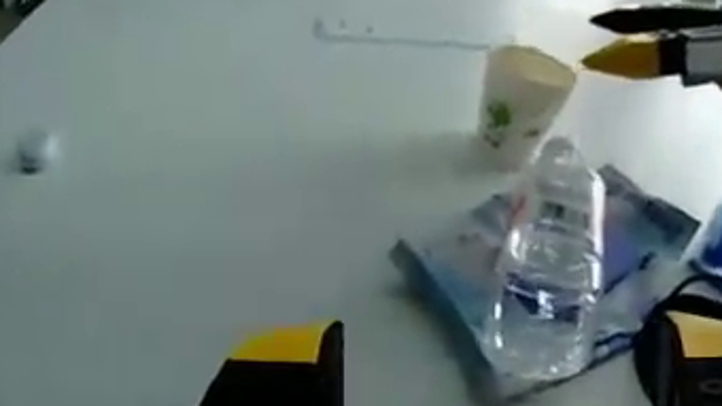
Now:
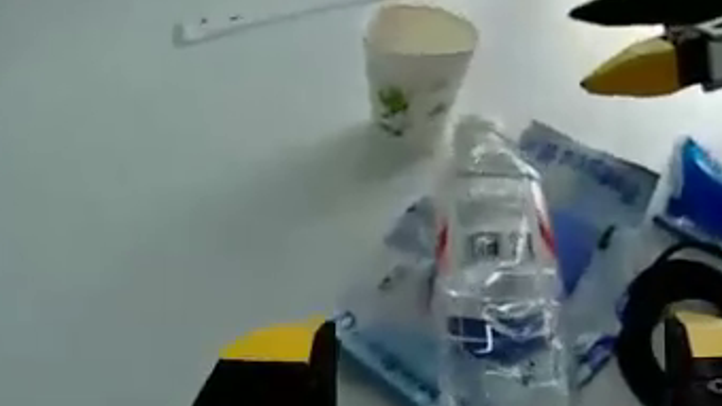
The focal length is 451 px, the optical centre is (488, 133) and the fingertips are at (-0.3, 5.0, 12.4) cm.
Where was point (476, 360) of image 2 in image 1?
[522, 313]
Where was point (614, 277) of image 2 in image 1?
[645, 290]
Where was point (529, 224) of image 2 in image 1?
[589, 209]
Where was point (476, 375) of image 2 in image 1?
[517, 324]
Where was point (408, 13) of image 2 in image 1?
[522, 53]
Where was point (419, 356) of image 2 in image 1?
[473, 298]
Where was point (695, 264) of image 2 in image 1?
[718, 305]
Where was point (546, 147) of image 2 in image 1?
[614, 186]
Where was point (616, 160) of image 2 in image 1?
[667, 205]
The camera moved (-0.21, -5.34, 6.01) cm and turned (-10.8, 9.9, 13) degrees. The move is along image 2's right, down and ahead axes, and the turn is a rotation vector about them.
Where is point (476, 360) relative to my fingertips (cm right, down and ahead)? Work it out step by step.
Same point in image 1: (522, 313)
Lens distortion: too large to triangulate
Depth ~ 16.2 cm
Right of the camera ~ -0.4 cm
Down from the camera ~ 8.9 cm
From the fingertips = (right, down, depth) - fingertips = (-0.4, 8.9, 16.2) - (-0.3, 5.0, 12.4) = (-0.1, 3.9, 3.8) cm
If I closed now, would that point be between the fingertips? no
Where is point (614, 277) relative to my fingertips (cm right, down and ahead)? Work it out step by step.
Same point in image 1: (645, 290)
Lens distortion: significant, but it mostly cancels in the depth
With the camera's turn undone = (645, 290) rotated by (10.8, -9.9, -13) degrees = (577, 168)
Parallax in y = 168 - 277 = -109 px
Pixels from centre = 168 - 133 = 35 px
Depth = (focal length * move down - pixels from centre * move ahead) / parallax = (451 * (-5.34) - 35 * 6.01) / (-109) = (-2408.34 - 210.35) / (-109) = -2618.69 / (-109) = 24.0 cm
Right of the camera ~ 7.2 cm
Down from the camera ~ 8.2 cm
From the fingertips = (right, down, depth) - fingertips = (7.2, 8.2, 24.0) - (-0.3, 5.0, 12.4) = (7.5, 3.2, 11.6) cm
If I closed now, would that point be between the fingertips? no
